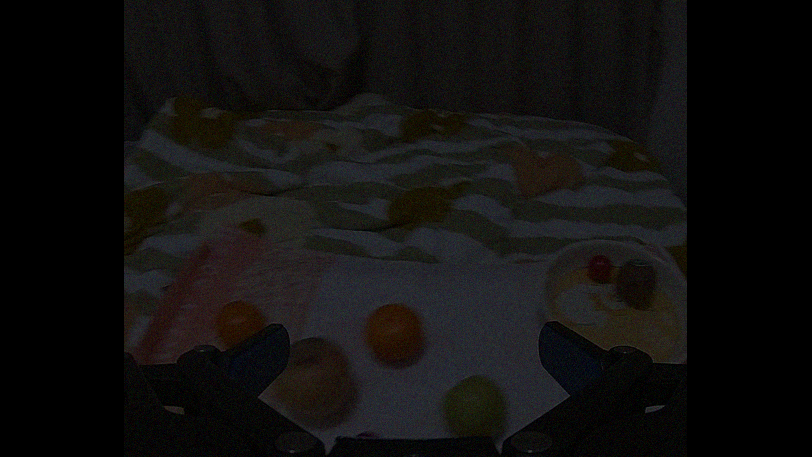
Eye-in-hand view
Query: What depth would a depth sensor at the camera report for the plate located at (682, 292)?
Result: 39.3 centimeters
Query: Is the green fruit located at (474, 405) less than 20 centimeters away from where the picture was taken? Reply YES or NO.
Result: NO
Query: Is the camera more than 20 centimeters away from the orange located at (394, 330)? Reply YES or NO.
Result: YES
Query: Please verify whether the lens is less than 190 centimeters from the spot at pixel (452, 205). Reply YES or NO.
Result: YES
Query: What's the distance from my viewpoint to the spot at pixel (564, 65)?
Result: 134.1 centimeters
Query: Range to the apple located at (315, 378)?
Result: 30.8 centimeters
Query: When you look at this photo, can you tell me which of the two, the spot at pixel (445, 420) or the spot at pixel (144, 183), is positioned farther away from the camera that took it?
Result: the spot at pixel (144, 183)
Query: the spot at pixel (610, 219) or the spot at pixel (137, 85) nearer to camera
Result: the spot at pixel (610, 219)
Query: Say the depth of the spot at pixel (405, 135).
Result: 121.3 centimeters
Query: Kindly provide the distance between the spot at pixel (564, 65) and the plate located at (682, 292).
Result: 120.5 centimeters
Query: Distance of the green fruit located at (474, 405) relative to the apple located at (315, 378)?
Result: 13.1 centimeters
